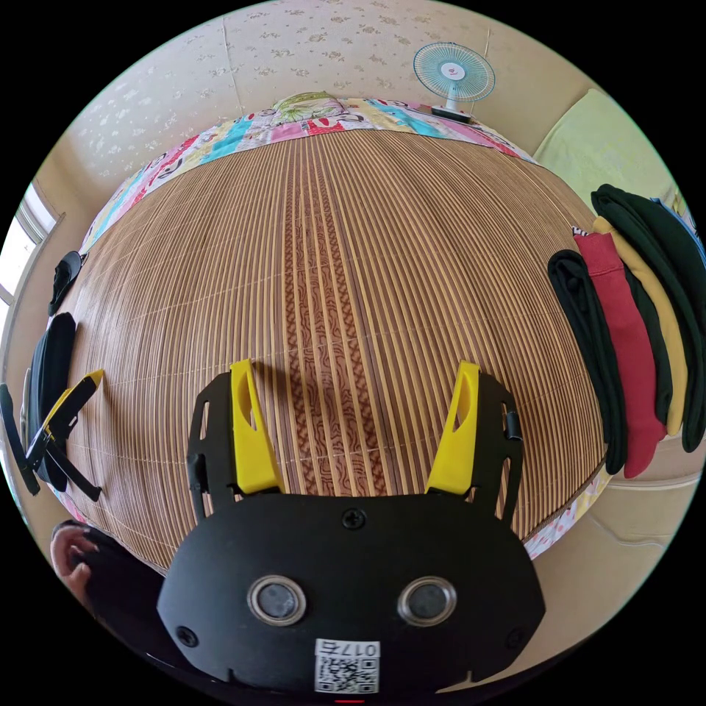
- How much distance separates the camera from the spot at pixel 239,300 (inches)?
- 7.9 inches
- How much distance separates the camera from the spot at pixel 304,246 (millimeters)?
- 219 millimeters
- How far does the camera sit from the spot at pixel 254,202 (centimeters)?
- 24.9 centimeters
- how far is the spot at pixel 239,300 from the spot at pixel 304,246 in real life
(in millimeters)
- 97 millimeters
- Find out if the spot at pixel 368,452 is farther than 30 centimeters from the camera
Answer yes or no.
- no
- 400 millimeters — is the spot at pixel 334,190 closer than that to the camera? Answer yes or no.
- yes
